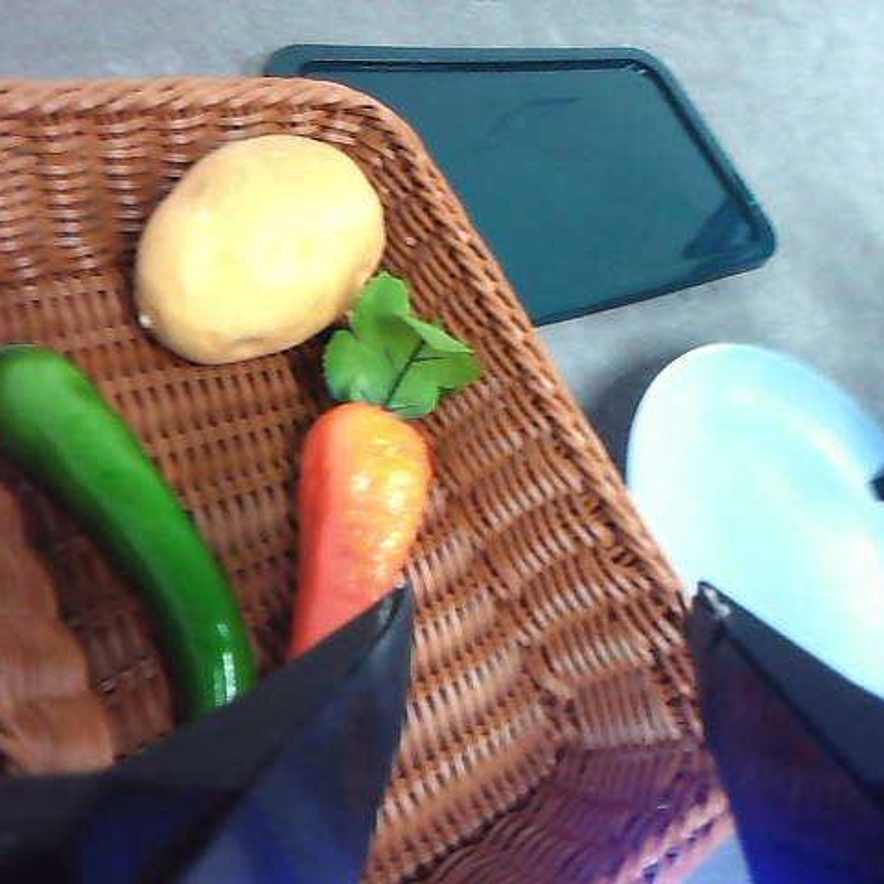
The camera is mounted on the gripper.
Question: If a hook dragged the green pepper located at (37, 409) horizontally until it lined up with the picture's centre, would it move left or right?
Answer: right

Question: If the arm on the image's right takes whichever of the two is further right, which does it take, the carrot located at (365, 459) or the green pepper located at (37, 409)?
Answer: the carrot

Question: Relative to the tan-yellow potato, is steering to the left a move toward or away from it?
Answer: toward

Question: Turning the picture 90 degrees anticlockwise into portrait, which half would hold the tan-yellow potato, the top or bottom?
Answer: bottom

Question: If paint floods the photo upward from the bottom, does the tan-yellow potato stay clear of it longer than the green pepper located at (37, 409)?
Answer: yes

